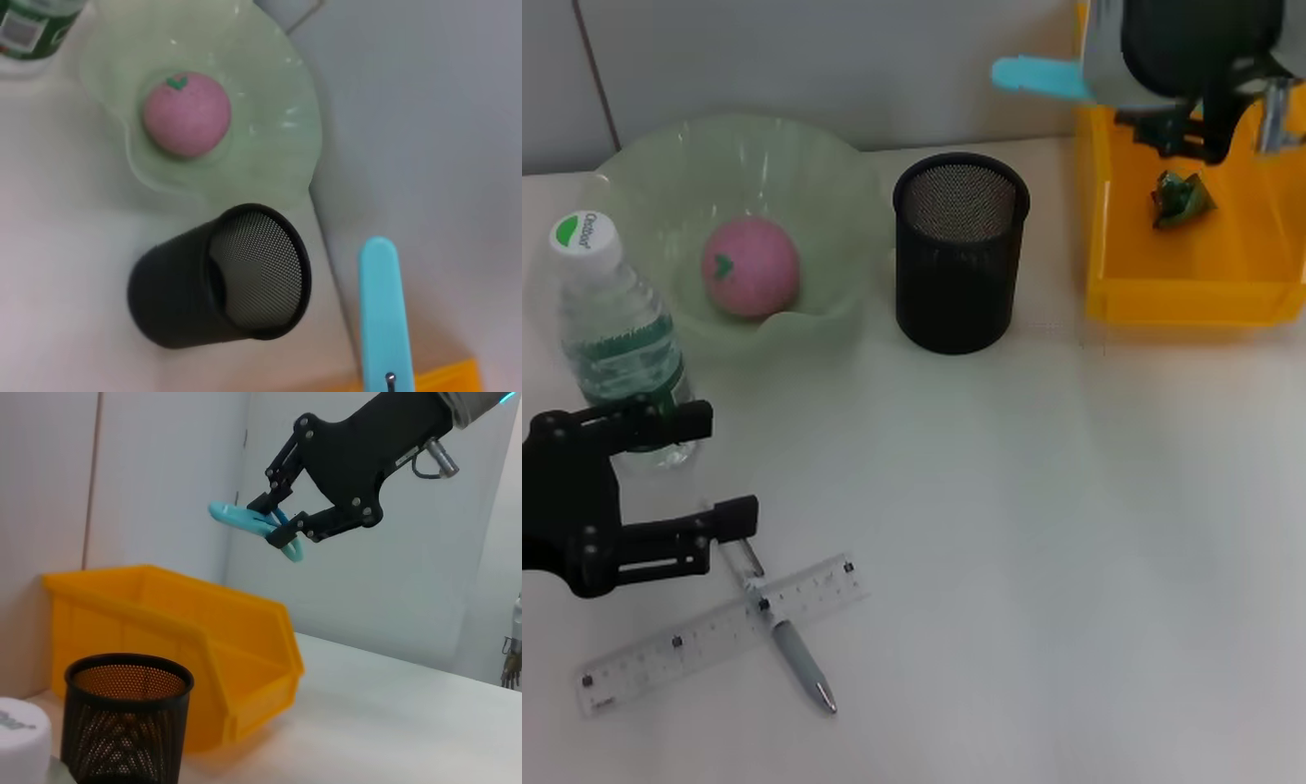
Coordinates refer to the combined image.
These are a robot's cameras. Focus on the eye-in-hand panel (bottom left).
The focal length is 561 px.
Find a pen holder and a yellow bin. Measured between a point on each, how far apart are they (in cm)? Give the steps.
Pen holder: pixel (127, 728), depth: about 34.3 cm
Yellow bin: pixel (176, 643), depth: about 46.2 cm
Gap in the image plane: about 4.0 cm
Depth gap = 46.2 - 34.3 = 11.9 cm
Straight-line distance = sqrt(gap in the image plane^2 + depth gap^2) = sqrt(4.0^2 + 11.9^2) = 12.6 cm
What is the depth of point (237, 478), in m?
0.923
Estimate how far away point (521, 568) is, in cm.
249.0
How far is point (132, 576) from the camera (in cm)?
61.9
